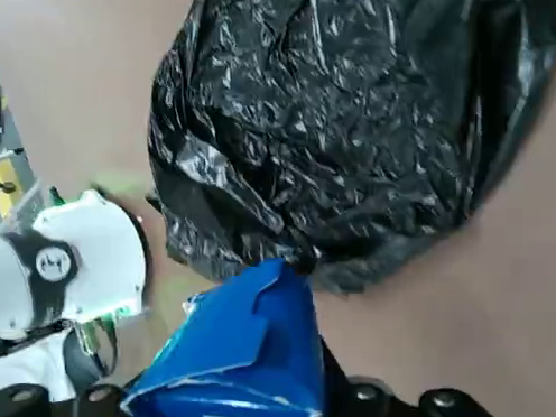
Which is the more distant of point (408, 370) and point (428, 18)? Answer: Point (408, 370).
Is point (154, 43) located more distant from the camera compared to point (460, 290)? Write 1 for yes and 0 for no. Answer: 1
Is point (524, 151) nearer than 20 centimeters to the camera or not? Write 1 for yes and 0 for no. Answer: 0
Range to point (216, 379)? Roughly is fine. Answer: 9 centimeters.
